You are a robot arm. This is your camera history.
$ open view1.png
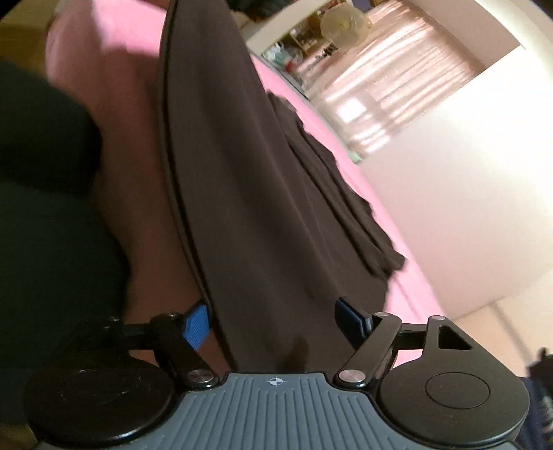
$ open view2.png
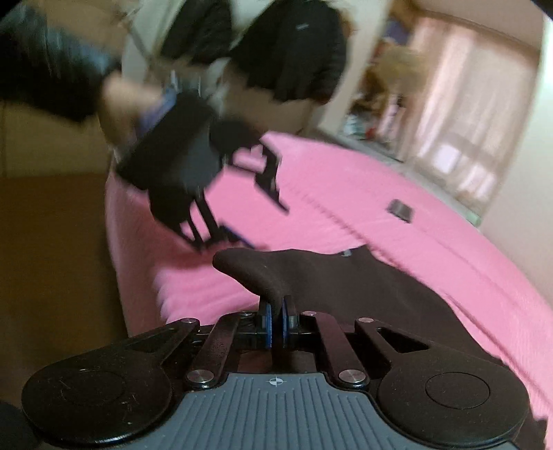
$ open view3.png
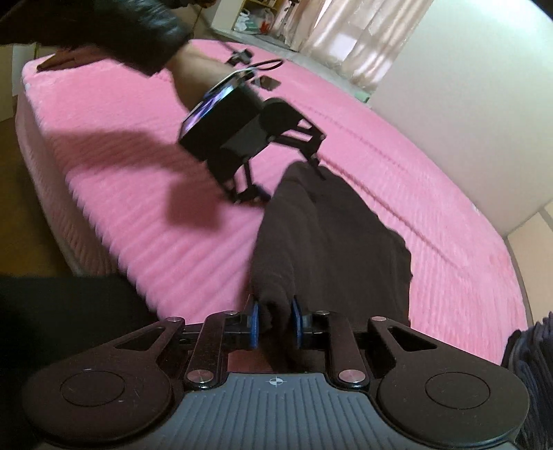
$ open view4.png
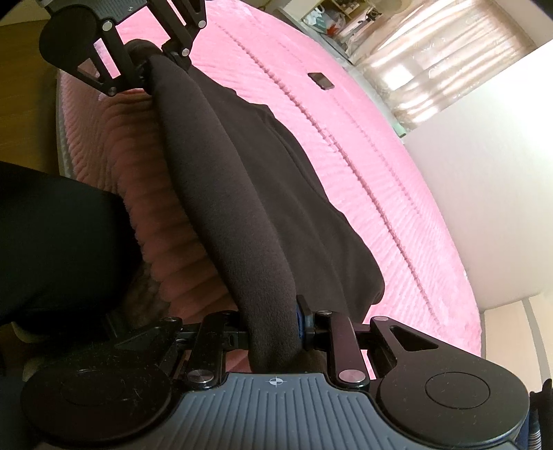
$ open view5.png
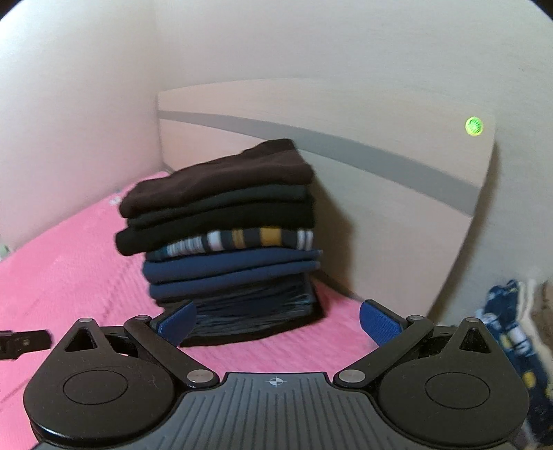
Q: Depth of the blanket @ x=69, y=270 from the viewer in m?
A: About 0.76 m
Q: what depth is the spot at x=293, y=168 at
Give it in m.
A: About 0.37 m
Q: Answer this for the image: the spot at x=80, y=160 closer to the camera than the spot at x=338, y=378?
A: No
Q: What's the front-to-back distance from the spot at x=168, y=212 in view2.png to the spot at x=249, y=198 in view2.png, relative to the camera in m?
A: About 0.17 m
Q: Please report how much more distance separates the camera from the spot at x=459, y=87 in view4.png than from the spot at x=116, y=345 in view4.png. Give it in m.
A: About 1.19 m
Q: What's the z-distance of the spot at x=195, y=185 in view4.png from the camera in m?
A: About 0.11 m
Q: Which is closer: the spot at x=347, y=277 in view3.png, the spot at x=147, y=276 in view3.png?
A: The spot at x=147, y=276 in view3.png
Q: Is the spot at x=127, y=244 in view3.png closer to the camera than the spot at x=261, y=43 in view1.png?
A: Yes
